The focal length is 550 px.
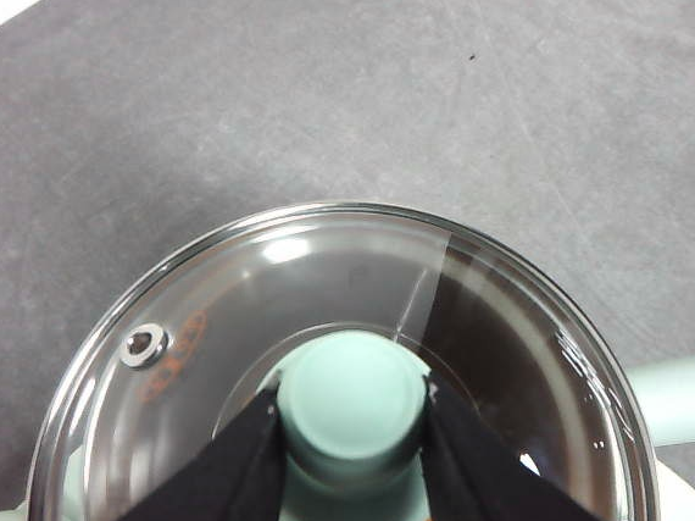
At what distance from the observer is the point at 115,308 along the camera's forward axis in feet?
0.548

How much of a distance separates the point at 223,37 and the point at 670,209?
33.9 cm

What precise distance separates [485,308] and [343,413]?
0.084 m

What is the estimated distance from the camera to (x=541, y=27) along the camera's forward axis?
43.1 cm

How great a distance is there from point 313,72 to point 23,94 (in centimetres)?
20.5

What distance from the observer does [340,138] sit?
0.385 metres

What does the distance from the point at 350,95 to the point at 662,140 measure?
0.726 ft

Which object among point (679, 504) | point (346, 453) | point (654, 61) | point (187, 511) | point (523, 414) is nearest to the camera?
point (187, 511)

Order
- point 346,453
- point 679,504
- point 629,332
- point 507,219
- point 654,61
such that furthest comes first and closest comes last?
point 654,61 → point 507,219 → point 629,332 → point 679,504 → point 346,453

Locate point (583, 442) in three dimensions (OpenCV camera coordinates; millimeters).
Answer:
(66, 51, 154)

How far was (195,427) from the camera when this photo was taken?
0.166 m

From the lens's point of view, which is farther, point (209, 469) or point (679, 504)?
point (679, 504)

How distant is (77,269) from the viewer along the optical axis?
0.340 m

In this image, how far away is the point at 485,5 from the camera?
0.440 m

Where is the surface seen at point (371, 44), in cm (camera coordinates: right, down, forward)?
(1.8, -16.4, 42.1)

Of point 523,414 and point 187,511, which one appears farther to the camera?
point 523,414

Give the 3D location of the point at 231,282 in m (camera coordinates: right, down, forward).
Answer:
(-0.038, 0.007, 0.180)

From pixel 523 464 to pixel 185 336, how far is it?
116 mm

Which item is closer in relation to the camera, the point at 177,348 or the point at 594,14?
the point at 177,348

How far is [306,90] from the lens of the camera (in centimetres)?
40.1

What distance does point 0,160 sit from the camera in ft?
1.219

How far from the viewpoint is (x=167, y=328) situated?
6.64 inches

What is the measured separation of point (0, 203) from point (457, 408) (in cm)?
35.9
